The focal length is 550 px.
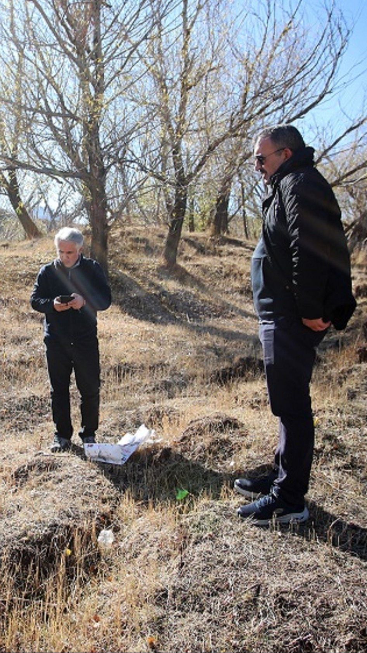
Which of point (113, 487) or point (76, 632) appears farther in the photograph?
point (113, 487)

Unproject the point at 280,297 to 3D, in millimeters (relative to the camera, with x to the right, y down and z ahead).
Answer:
(534, -158, 3000)

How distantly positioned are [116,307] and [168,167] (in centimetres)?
349

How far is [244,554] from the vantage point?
9.41 feet

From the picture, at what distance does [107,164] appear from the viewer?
40.0 ft

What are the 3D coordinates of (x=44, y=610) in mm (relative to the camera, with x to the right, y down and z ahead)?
(-700, 1423, 2740)

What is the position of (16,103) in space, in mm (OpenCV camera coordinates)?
(-3295, -4383, 10750)

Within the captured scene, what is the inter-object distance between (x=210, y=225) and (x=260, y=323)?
17.9m

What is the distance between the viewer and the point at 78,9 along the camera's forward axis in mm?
10688

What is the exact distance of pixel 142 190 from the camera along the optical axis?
12.9 meters

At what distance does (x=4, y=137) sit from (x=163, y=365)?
21.7ft

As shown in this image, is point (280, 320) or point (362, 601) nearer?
point (362, 601)

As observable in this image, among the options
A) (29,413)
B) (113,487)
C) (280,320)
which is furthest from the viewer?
(29,413)

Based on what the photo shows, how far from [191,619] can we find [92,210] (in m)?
11.8

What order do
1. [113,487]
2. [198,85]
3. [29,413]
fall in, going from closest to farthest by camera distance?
[113,487] < [29,413] < [198,85]

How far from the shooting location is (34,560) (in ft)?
10.2

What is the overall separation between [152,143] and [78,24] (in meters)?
2.70

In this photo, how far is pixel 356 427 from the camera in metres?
4.65

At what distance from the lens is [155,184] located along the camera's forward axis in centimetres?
1242

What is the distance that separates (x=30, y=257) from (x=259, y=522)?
520 inches

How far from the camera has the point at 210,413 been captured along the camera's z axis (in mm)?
5391

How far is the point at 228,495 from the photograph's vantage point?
11.7 feet

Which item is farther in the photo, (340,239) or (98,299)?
(98,299)
